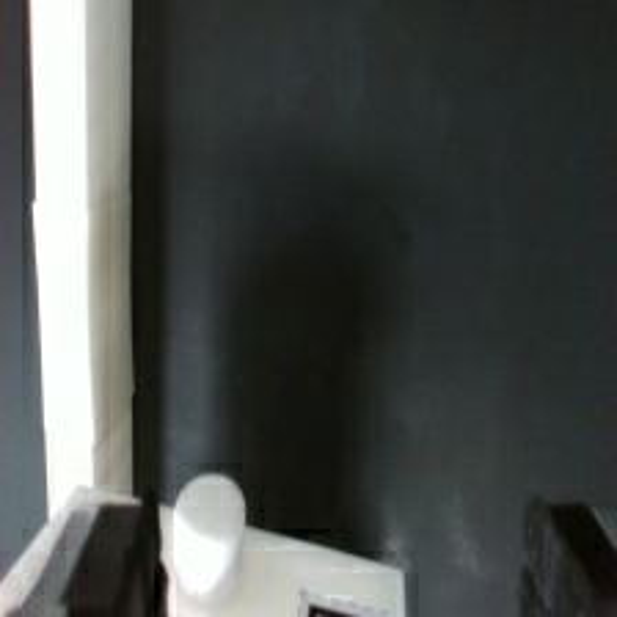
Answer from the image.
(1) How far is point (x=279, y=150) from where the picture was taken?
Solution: 17.5 cm
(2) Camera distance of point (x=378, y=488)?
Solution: 19.0 cm
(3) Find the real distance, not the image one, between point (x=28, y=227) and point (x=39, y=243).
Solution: 5.0 cm
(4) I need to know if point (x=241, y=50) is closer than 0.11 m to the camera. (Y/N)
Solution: N
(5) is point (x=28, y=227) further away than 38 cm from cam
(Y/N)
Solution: N
